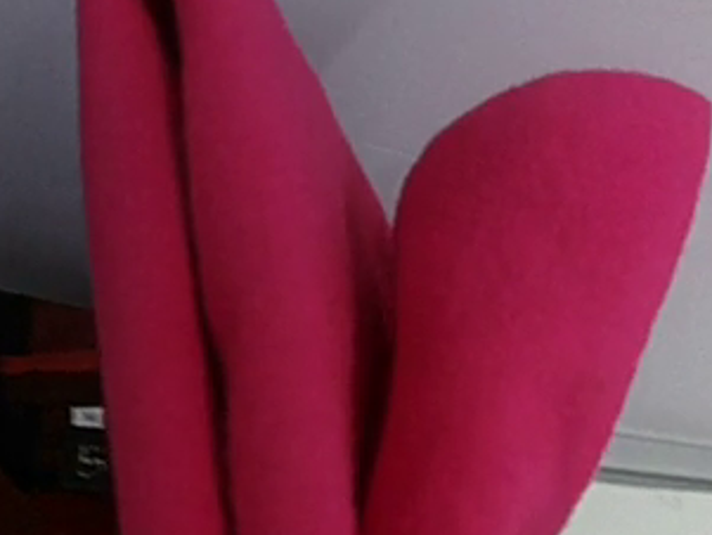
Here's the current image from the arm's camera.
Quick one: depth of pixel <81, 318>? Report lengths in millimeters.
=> 284 mm.
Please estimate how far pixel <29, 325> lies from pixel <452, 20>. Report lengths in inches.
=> 7.0 in.
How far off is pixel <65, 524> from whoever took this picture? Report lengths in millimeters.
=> 217 mm.
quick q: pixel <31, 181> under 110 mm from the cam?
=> No.
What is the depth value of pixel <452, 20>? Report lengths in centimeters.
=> 20.3 cm.
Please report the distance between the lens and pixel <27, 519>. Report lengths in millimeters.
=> 212 mm.
